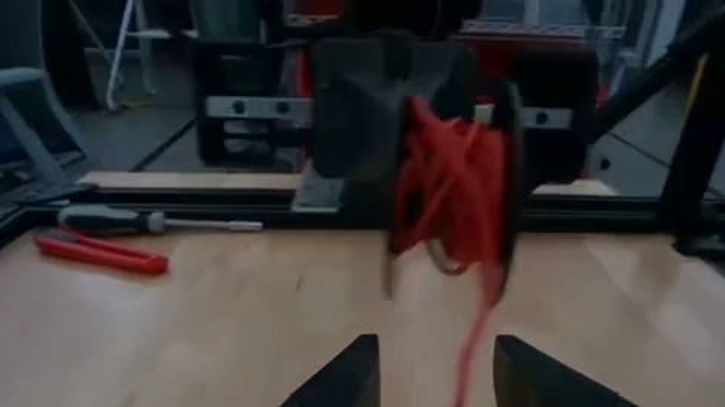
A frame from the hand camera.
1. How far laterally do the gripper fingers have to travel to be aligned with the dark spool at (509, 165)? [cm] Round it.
2 centimeters to the right
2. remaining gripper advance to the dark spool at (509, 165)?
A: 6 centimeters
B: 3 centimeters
B
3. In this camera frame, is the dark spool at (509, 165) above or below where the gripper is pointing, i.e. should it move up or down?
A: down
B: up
B
